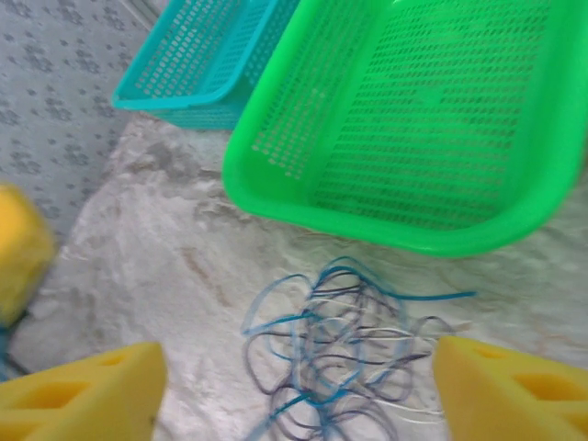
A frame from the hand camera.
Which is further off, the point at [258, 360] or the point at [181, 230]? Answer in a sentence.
The point at [181, 230] is the more distant one.

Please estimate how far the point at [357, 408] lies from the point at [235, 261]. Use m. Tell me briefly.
Straight line: 0.199 metres.

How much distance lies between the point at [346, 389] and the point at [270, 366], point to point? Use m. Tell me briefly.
~0.077 metres

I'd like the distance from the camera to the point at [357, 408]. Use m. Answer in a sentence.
It's roughly 0.275 metres from the lens.

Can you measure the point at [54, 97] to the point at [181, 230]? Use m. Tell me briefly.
Roughly 0.417 metres.

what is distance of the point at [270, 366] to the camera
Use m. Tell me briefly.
Maybe 0.328 metres.

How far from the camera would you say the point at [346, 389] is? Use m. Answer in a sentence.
It's roughly 0.285 metres from the lens.

